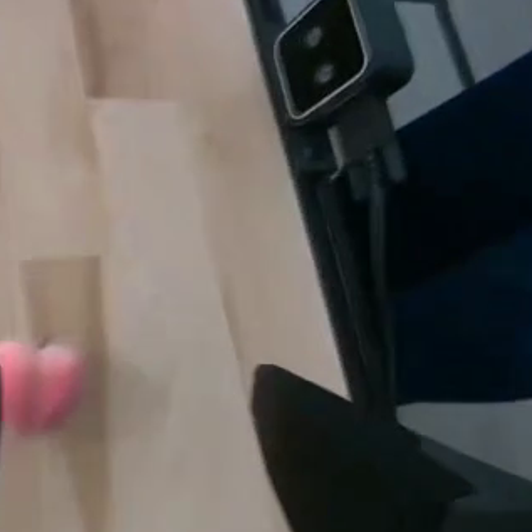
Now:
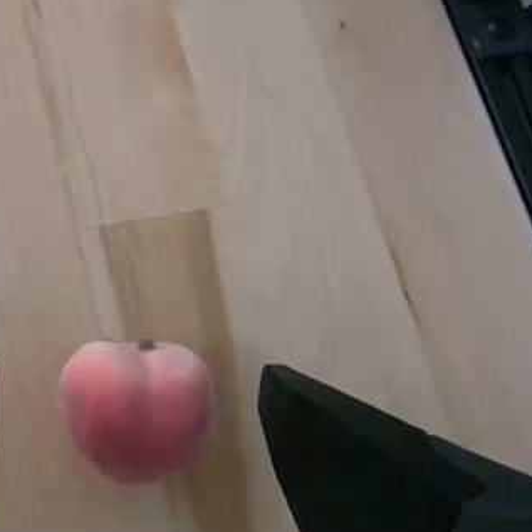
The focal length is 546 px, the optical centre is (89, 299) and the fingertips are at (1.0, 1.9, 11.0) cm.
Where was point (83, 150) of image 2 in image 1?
[15, 204]
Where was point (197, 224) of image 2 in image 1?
[91, 265]
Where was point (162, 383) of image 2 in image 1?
[57, 370]
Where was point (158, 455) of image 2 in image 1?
[48, 418]
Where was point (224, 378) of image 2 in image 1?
[99, 370]
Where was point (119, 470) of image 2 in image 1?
[19, 422]
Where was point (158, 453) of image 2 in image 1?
[48, 417]
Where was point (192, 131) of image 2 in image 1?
[94, 201]
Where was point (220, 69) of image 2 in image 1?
[119, 159]
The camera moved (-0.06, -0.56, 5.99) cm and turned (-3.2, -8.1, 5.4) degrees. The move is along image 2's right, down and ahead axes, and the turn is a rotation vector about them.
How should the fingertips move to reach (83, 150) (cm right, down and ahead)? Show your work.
In image 1: (15, 204)
Lens distortion: small
Corrected for the turn = (15, 204) rotated by (3.2, 8.1, -5.4) degrees = (82, 177)
Shift in y = 177 − 150 = 27 px
Pixels from centre = 177 − 299 = -122 px
Depth = (focal length × move down − pixels from centre × move ahead) / shift = (546 × (-0.56) − (-122) × 5.99) / 27 = (-305.76 − (-730.78)) / 27 = 425.02 / 27 = 15.7 cm
Right of the camera = (x − centre x) × depth / focal length = (83 − 89) × 15.7 / 546 = -0.2 cm
Down from the camera = (y − centre y) × depth / focal length = (150 − 299) × 15.7 / 546 = -4.3 cm
Offset = (right, down, depth) − fingertips = (-0.2, -4.3, 15.7) − (1.0, 1.9, 11.0) = (-1.2, -6.2, 4.7) cm
Is that point where the fingertips would close? no
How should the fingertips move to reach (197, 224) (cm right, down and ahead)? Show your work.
In image 1: (91, 265)
Lens distortion: small
Corrected for the turn = (91, 265) rotated by (3.2, 8.1, -5.4) degrees = (164, 230)
Shift in x = 164 − 197 = -33 px
Pixels from centre = 164 − 89 = 75 px
Depth = (focal length × move right − pixels from centre × move ahead) / shift = (546 × (-0.06) − 75 × 5.99) / (-33) = (-32.76 − 449.25) / (-33) = -482.01 / (-33) = 14.6 cm
Right of the camera = (x − centre x) × depth / focal length = (197 − 89) × 14.6 / 546 = 2.9 cm
Down from the camera = (y − centre y) × depth / focal length = (224 − 299) × 14.6 / 546 = -2.0 cm
Offset = (right, down, depth) − fingertips = (2.9, -2.0, 14.6) − (1.0, 1.9, 11.0) = (1.9, -3.9, 3.6) cm
Is that point where the fingertips would close? no
